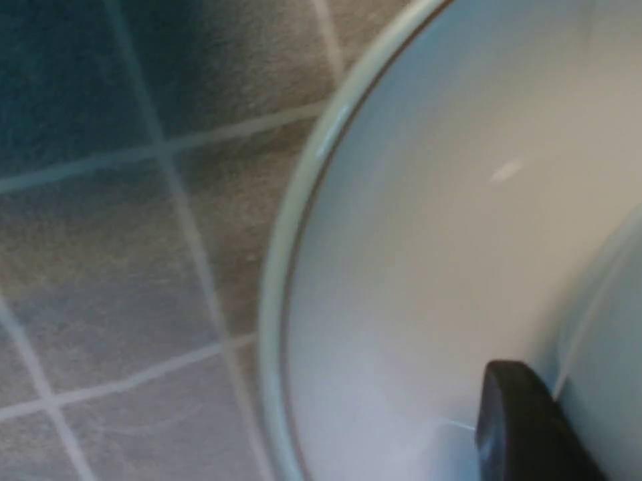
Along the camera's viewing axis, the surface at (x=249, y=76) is 122 millimeters out.
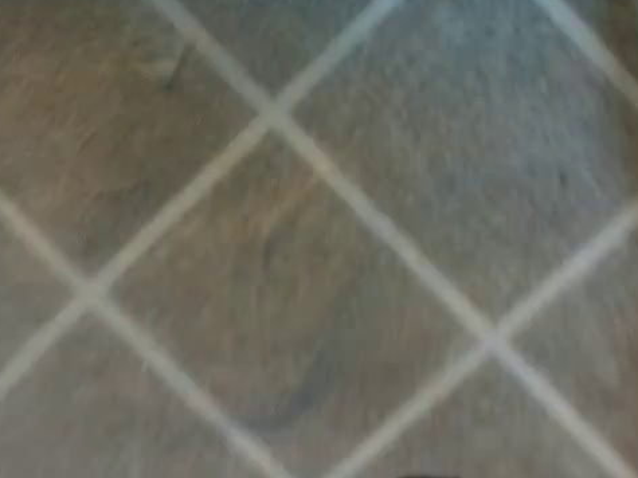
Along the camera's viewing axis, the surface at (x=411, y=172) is 182 millimeters out.
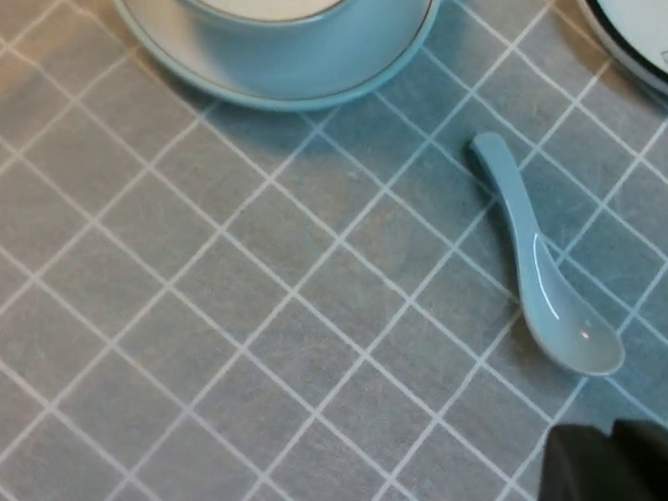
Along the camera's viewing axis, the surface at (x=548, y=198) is 428 millimeters out.
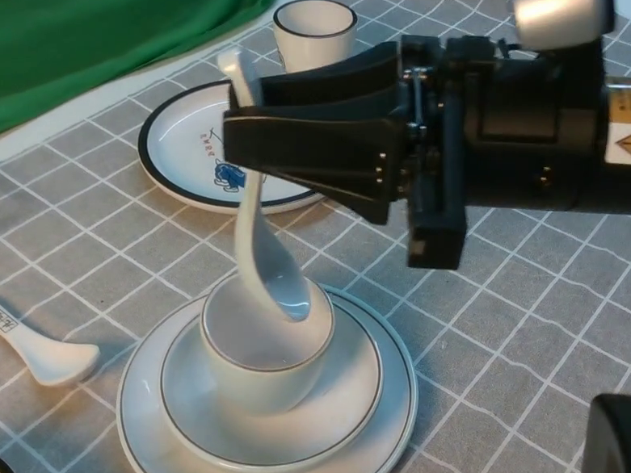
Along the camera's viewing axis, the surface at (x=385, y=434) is 432 millimeters out.
